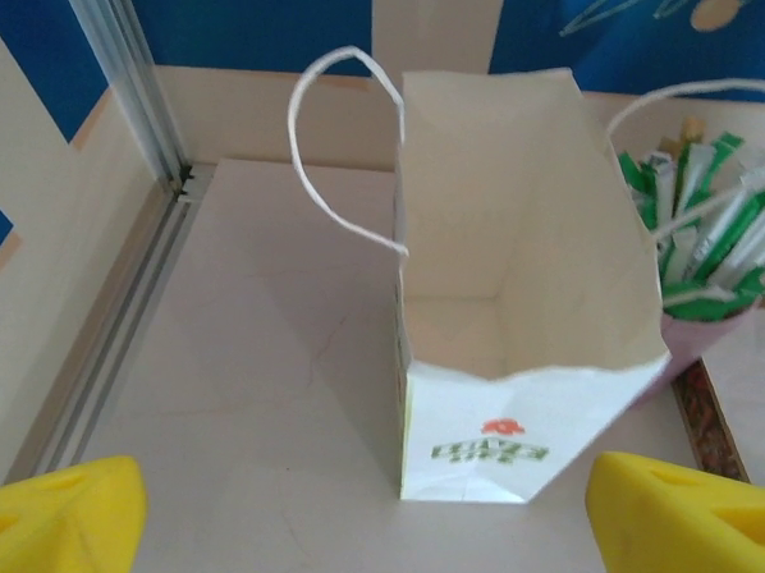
Input: If the pink cup slid sideways at a constant speed, which way, left or right, would get it out of the photo later?
Output: Left
Input: Relative to the pink cup, is a leftward gripper move in the camera view a move toward or away from it?
Output: Away from
